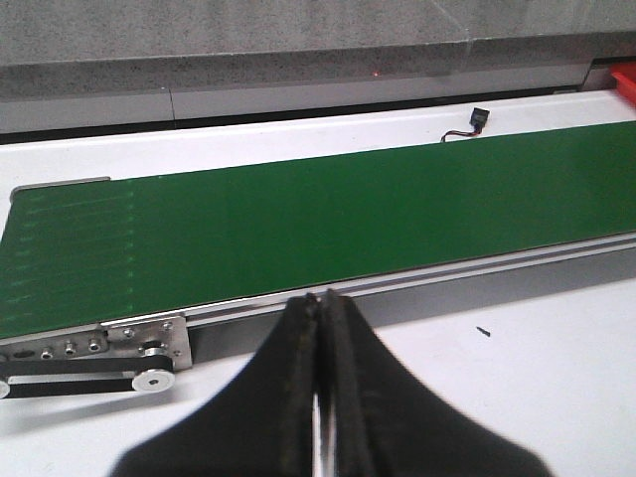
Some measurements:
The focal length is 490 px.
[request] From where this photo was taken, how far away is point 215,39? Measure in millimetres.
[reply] Approximately 576 millimetres.
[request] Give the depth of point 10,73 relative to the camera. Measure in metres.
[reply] It's 0.511 metres away.
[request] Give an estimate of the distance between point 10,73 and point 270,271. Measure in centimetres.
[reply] Straight line: 37.5 centimetres.
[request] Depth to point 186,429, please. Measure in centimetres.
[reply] It's roughly 6.4 centimetres from the lens.
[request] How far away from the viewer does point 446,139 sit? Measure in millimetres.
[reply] Around 616 millimetres.
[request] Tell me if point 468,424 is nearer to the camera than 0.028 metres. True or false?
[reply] False
